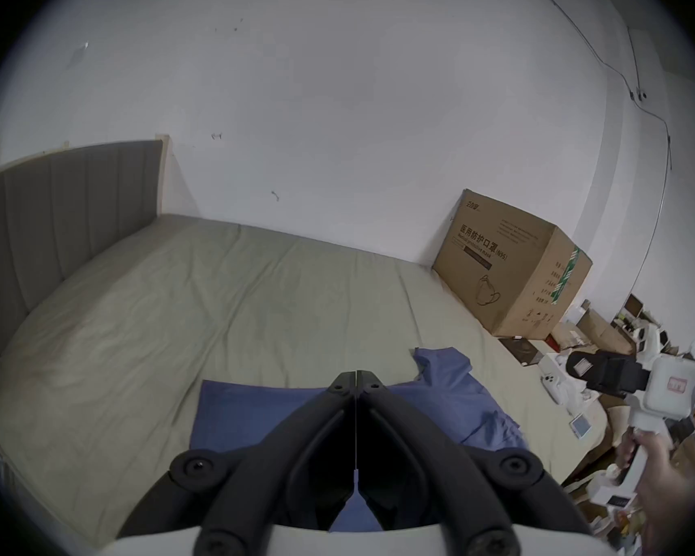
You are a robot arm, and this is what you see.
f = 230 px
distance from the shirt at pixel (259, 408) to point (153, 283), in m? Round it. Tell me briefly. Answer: Measured in 3D, the distance from the shirt at pixel (259, 408) to point (153, 283) is 0.44 metres.
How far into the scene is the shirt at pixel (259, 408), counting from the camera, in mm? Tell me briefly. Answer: The range from the camera to the shirt at pixel (259, 408) is 319 millimetres.
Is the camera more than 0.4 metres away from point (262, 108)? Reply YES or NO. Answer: YES
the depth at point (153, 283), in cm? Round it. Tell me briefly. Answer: From the viewpoint of this photo, point (153, 283) is 47 centimetres away.
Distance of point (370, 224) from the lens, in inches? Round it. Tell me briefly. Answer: The estimated depth of point (370, 224) from the camera is 44 inches.
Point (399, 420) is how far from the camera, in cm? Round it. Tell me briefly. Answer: Point (399, 420) appears at a camera distance of 6 centimetres.
